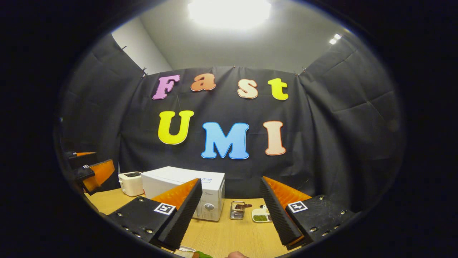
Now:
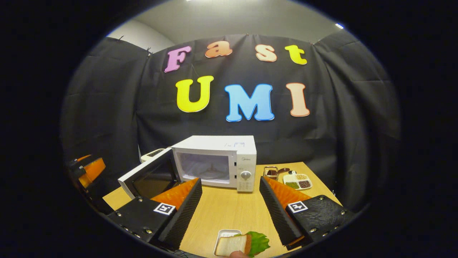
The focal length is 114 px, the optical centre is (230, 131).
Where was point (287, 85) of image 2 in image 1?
[264, 123]
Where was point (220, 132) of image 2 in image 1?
[194, 167]
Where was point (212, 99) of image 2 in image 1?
[189, 134]
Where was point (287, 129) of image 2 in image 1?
[261, 167]
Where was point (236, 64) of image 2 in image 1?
[217, 100]
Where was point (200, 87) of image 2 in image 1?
[181, 121]
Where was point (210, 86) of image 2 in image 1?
[190, 121]
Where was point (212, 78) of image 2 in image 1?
[192, 113]
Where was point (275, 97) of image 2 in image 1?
[251, 136]
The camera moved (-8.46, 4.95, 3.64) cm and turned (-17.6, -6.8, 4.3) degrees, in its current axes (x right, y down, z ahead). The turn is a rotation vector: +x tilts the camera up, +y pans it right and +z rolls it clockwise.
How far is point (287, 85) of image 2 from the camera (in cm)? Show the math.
Same point in image 1: (264, 123)
Lens distortion: too large to triangulate
Estimated depth ~ 74.9 cm
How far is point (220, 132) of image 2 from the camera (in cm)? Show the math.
Same point in image 1: (194, 167)
Lens distortion: too large to triangulate
Estimated depth ~ 83.6 cm
